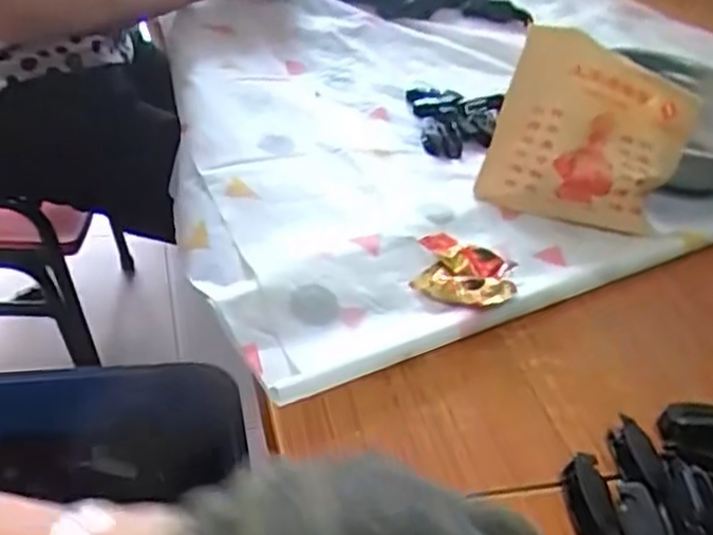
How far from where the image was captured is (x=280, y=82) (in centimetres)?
73.5

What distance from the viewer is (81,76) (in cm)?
84.2

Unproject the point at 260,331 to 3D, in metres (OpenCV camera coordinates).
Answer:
(-0.059, 0.039, 0.469)

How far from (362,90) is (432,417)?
394mm

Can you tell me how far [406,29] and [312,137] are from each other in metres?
0.276

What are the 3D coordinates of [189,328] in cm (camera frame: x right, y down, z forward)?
(-29.9, 10.8, 135.4)

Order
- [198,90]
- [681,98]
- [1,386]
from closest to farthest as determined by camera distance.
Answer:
1. [681,98]
2. [198,90]
3. [1,386]

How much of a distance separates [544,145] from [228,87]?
29.7cm

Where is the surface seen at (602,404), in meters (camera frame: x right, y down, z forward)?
(0.147, 0.082, 0.469)

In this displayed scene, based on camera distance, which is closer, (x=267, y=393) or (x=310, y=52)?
(x=267, y=393)

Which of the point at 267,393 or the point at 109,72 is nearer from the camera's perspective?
the point at 267,393

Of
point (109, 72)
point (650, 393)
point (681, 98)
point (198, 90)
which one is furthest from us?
point (109, 72)

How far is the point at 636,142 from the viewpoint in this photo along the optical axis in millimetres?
600

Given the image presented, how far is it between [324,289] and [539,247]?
0.608 ft

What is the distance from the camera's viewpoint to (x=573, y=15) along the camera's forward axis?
992 mm

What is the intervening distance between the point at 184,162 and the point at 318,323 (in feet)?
0.776

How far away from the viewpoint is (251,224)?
1.818 ft

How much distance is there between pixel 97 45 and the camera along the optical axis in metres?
0.856

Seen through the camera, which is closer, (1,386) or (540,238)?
(540,238)

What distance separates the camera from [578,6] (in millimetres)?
1007

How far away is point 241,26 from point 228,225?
38.6cm

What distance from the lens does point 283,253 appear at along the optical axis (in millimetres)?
528

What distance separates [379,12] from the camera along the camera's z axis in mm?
921
